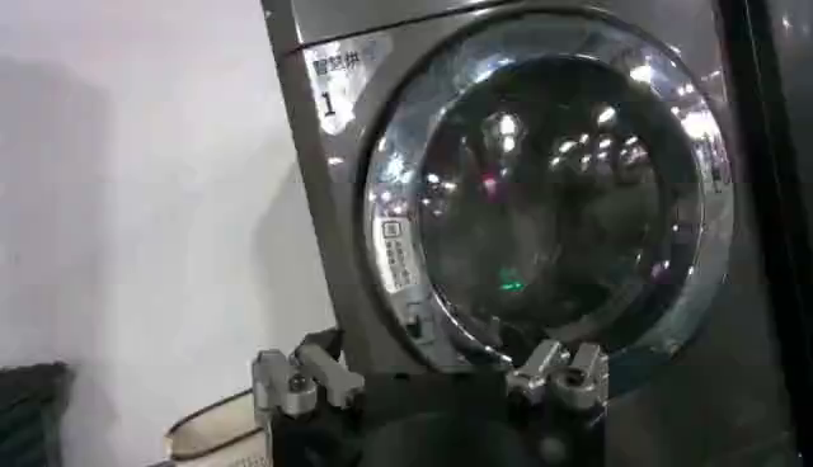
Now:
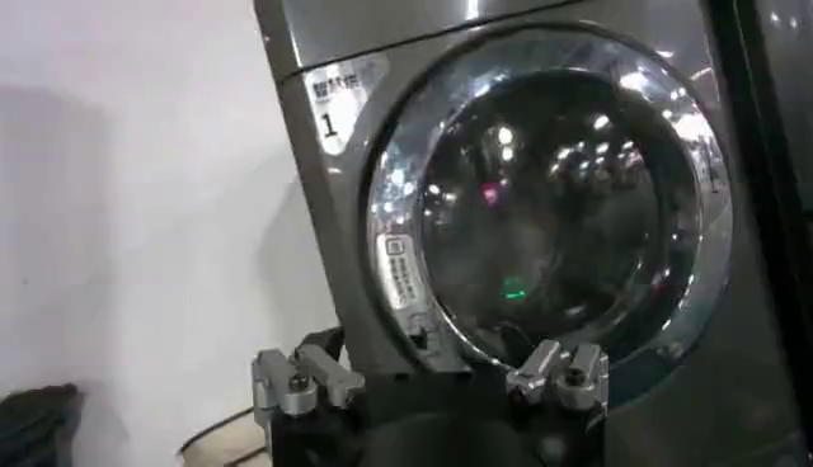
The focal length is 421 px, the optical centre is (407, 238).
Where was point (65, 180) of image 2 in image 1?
[60, 157]
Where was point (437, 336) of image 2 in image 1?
[432, 325]
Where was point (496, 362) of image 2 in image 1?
[489, 349]
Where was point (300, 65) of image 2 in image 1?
[301, 41]
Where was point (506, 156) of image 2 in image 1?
[507, 146]
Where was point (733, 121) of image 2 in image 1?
[740, 120]
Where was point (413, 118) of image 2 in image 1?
[414, 101]
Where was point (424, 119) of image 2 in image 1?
[426, 103]
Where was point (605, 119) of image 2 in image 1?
[610, 112]
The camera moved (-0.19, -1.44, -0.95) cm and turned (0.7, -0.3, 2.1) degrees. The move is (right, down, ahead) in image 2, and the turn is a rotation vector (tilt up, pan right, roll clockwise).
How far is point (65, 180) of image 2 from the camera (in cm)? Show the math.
In image 1: (60, 157)
Lens distortion: small
Without the rotation = (60, 157) rotated by (-0.7, 0.3, -2.1) degrees = (62, 175)
Disparity in y = 175 - 180 = -5 px, too small to triangulate
Depth by eye ≈ 122.6 cm
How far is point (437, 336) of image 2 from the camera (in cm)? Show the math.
In image 1: (432, 325)
Lens distortion: small
Without the rotation = (432, 325) rotated by (-0.7, 0.3, -2.1) degrees = (438, 329)
Disparity in y = 329 - 336 = -7 px, too small to triangulate
Depth by eye ≈ 58.8 cm
